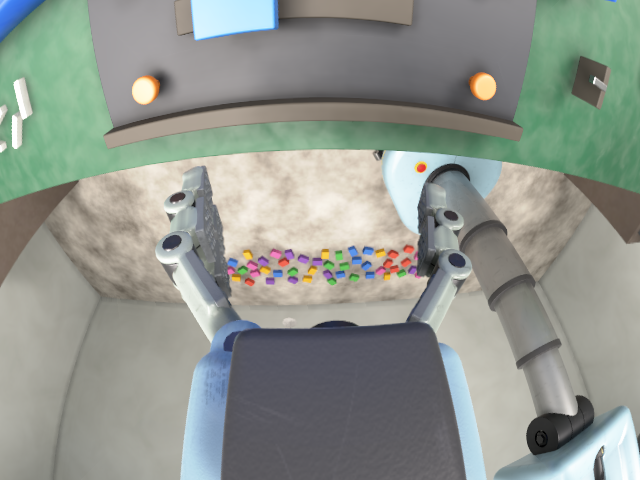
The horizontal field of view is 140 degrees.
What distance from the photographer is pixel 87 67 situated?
0.17 metres

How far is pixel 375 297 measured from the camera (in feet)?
6.07

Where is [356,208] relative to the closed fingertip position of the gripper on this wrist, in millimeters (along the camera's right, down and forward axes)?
(180, -130, 1132)

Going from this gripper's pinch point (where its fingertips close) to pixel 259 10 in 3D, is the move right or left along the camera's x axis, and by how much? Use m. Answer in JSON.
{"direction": "left", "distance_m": 0.040}

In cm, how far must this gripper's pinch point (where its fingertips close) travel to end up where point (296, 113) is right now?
10.9

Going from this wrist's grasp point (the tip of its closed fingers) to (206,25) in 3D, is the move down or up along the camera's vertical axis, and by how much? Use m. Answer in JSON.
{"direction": "up", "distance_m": 0.125}

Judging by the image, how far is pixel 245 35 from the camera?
0.17 metres

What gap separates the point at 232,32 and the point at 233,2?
0.92 inches

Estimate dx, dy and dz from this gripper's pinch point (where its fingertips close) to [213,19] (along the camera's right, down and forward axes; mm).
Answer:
(-73, -128, -18)

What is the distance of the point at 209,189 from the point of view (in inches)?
4.96

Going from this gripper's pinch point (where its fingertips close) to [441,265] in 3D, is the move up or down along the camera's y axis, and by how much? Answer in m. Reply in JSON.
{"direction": "down", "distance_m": 0.035}

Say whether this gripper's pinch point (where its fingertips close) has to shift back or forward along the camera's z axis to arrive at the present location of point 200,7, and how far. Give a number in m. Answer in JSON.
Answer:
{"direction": "back", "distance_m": 0.026}

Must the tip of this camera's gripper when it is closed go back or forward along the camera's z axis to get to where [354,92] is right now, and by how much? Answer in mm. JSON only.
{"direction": "forward", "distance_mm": 73}

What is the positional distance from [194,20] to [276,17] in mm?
59

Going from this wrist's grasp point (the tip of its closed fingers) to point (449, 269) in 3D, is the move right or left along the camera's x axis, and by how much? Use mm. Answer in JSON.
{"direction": "right", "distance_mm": 51}

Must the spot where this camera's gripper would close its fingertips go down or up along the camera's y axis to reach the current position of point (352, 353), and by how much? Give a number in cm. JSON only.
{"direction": "down", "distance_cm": 4.1}

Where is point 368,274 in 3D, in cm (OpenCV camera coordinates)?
(30.3, 21.6, 161.2)

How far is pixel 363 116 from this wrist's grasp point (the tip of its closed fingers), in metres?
0.12

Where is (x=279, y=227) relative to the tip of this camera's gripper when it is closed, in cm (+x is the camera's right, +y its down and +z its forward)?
(-20.8, -3.9, 119.6)

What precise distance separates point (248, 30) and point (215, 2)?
0.113ft
